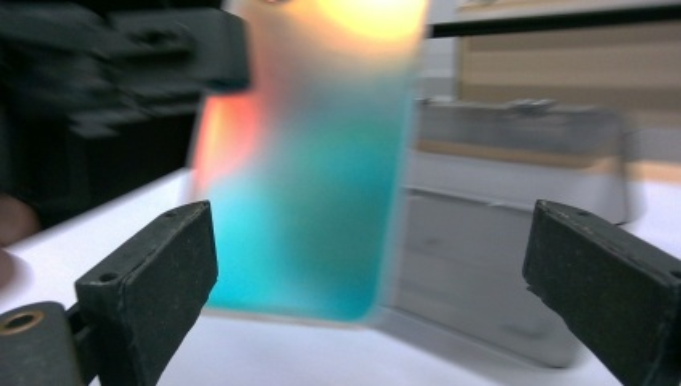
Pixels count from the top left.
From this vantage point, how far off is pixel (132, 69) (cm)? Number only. 10.5
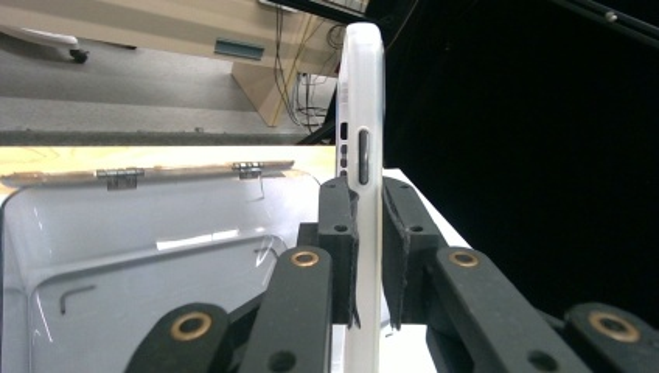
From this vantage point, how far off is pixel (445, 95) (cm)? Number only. 137.3
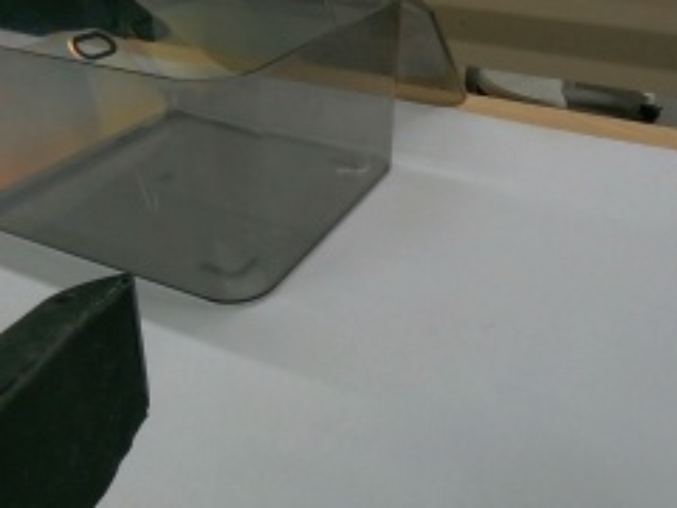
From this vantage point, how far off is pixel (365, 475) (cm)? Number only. 19.1
